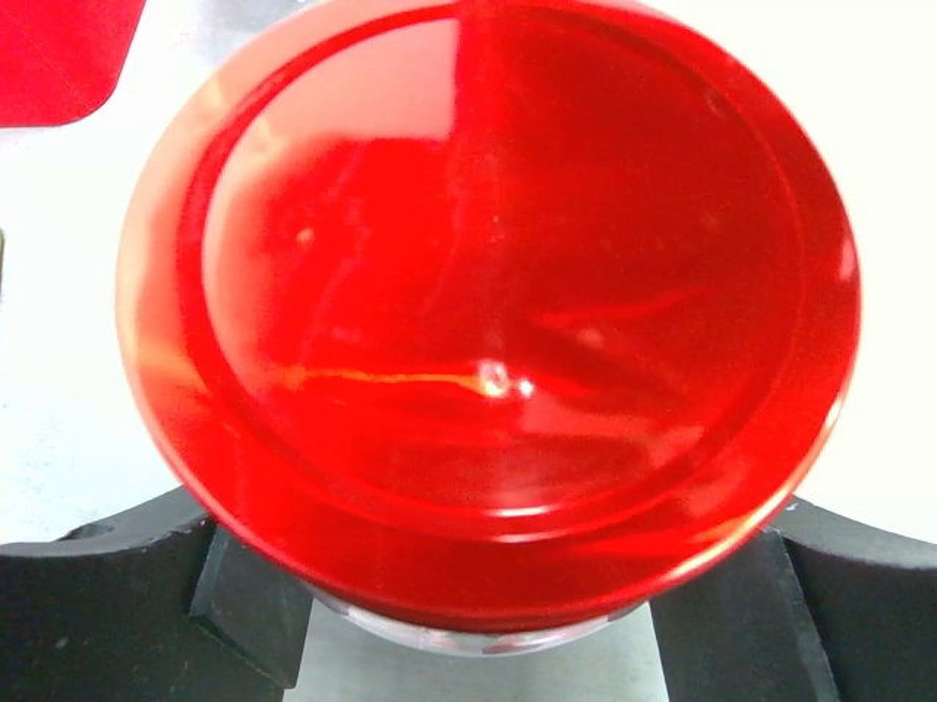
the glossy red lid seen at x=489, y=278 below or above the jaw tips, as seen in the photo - above
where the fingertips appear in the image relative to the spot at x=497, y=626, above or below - above
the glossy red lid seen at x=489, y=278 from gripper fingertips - 100 mm
